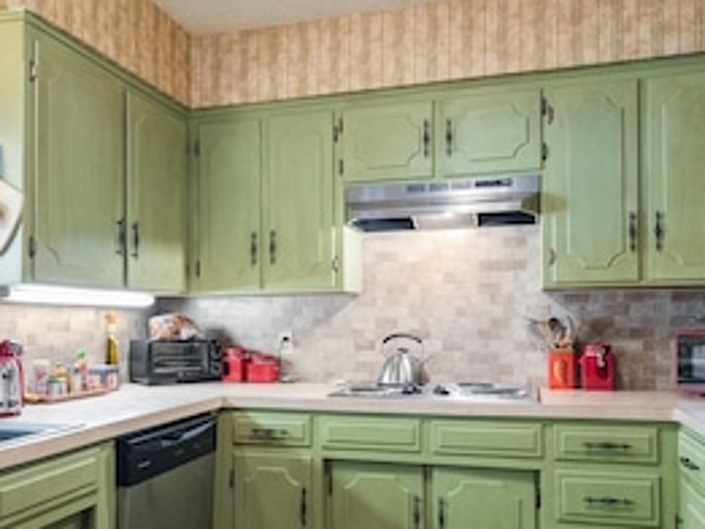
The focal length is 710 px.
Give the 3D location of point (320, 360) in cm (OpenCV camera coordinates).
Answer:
(-17, 47, 337)

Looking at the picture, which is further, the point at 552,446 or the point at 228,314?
the point at 228,314

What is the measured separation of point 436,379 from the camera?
3.22 m

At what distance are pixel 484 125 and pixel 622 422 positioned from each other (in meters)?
1.31

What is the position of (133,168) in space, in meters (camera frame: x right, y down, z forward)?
(-0.89, -0.38, 2.86)

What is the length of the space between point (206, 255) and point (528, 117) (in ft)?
5.04

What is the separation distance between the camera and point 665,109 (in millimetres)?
2842

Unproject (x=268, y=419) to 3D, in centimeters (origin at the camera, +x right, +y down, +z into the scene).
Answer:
(-33, 61, 272)

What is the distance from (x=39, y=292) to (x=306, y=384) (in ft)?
4.11

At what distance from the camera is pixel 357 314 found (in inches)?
131

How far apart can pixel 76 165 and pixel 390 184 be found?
1246 mm

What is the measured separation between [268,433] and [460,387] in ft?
2.92

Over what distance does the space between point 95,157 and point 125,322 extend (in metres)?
0.94

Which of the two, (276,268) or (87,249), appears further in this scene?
(276,268)

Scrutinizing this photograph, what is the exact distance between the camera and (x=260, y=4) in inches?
121

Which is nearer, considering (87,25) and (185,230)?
(87,25)

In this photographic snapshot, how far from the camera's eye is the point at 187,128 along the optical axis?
3358mm

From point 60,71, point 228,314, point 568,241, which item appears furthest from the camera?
point 228,314

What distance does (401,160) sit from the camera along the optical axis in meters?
3.09

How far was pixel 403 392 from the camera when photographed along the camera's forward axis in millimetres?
2945

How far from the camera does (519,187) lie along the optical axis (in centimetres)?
284

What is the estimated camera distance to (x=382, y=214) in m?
2.97

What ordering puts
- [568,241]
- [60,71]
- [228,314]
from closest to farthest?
[60,71] < [568,241] < [228,314]
